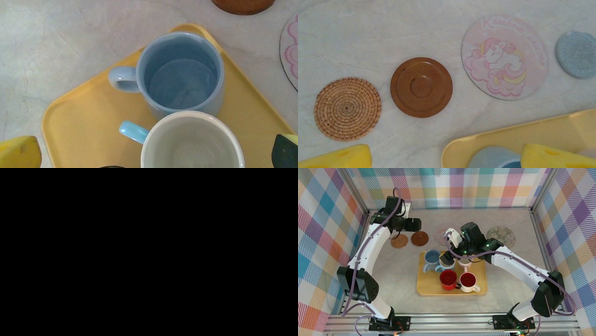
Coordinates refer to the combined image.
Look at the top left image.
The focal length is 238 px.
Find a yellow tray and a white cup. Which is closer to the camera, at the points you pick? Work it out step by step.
Yellow tray: pixel (77, 118), depth ≈ 33.0 cm
White cup: pixel (193, 160), depth ≈ 27.7 cm
Depths: 27.7 < 33.0
Closer: white cup
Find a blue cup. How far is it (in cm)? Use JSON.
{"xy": [183, 75], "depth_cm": 32.5}
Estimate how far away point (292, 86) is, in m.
0.303
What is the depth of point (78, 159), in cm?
30.6
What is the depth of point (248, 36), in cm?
34.2
